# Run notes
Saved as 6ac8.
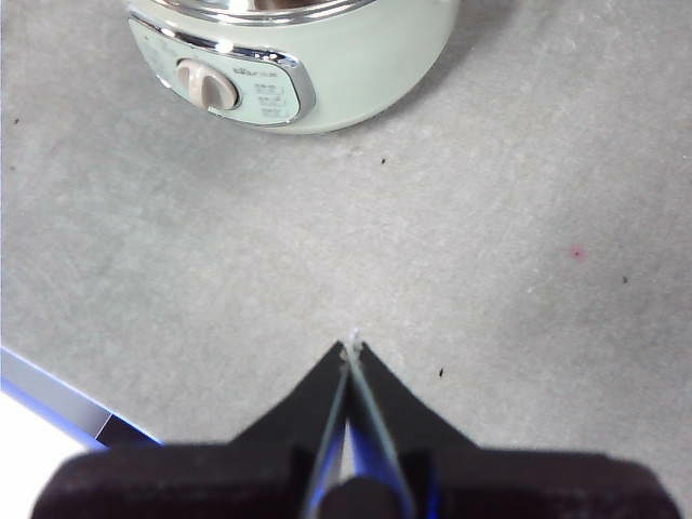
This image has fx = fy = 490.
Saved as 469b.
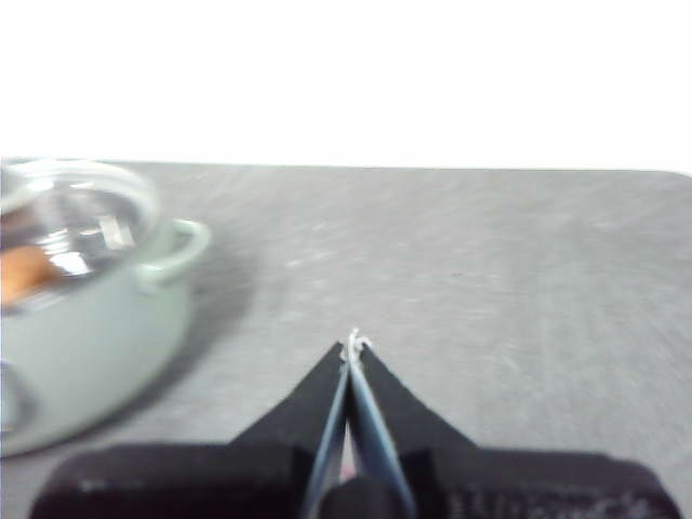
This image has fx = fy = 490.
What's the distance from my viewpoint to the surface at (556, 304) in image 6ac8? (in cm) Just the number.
34.9
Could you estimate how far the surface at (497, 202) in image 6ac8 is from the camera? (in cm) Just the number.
36.9
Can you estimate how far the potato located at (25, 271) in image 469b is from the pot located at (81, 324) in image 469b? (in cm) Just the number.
11.3
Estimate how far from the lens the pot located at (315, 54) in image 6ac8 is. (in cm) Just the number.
28.1
